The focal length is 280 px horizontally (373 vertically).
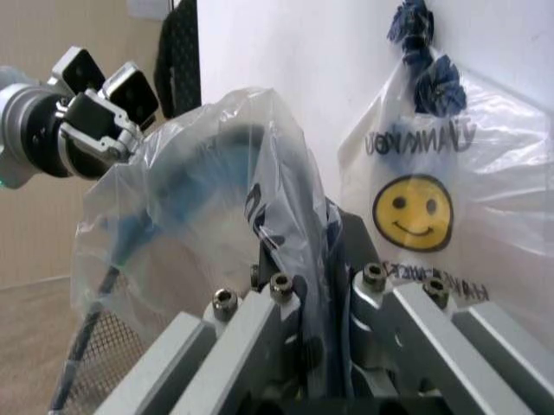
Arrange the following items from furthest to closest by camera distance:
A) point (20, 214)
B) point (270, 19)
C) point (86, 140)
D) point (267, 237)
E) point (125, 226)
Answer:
point (20, 214)
point (270, 19)
point (86, 140)
point (125, 226)
point (267, 237)

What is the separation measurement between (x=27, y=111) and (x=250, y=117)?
0.921 feet

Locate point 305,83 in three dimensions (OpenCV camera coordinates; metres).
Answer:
(0.065, -0.196, 0.584)

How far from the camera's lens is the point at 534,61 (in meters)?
0.301

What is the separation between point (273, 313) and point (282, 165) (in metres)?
0.054

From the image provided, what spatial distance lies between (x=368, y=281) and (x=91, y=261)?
19.2 cm

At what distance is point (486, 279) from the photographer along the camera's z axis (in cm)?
32.8

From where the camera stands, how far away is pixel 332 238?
0.114 m

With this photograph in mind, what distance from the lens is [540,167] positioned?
0.283 metres

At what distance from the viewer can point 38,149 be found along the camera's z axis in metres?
0.281

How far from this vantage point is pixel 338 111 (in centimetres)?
52.1

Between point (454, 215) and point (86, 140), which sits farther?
point (454, 215)

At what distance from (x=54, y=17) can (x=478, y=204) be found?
2270mm

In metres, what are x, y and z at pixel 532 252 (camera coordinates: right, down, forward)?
(0.268, 0.033, 0.289)

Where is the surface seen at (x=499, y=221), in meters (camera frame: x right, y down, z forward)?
(0.250, 0.010, 0.310)

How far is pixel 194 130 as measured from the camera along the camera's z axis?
0.512 feet

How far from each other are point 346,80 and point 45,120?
0.435 meters

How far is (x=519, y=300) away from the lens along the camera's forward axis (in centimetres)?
30.3

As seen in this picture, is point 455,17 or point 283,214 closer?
point 283,214

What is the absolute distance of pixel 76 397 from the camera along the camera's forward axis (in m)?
0.189

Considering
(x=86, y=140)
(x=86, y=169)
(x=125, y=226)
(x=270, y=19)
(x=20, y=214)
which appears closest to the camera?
(x=125, y=226)

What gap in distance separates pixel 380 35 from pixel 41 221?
7.210 feet

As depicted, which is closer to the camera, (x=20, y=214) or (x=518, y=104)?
(x=518, y=104)
